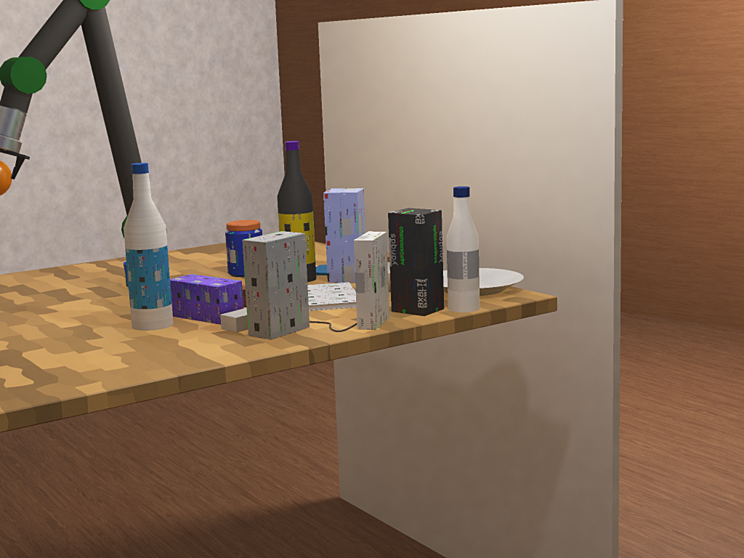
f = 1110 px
Q1. Judge whether the box at (371, 280) lies more than 4.6 m away from the camera.
A1. no

Q2. Which one is more in the foreground, the bottle at (147, 258) or pixel (445, 225)?
A2. the bottle at (147, 258)

Q3. farther from camera: pixel (551, 225) or pixel (458, 265)?
A3. Pixel (551, 225) lies farther out.

Q4. Find the distance between pixel (334, 236) and the camera. I need it in m.
A4. About 2.36 m.

Q5. Pixel (138, 256) vs pixel (498, 261): is the first one farther from the camera?
A5. no

